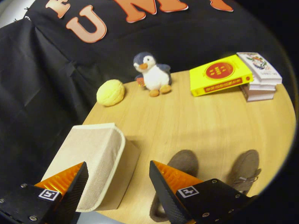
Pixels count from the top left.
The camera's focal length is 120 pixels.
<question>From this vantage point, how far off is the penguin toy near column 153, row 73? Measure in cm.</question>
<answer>56.9 centimeters</answer>
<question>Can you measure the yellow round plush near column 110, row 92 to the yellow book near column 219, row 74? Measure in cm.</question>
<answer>54.1 centimeters</answer>
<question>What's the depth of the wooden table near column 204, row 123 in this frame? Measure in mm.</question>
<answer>398 millimeters</answer>
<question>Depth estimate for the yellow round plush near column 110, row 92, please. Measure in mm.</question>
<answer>636 millimeters</answer>
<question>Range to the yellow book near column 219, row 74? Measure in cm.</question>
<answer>41.4 centimeters</answer>
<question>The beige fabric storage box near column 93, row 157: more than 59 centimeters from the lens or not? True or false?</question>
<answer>False</answer>
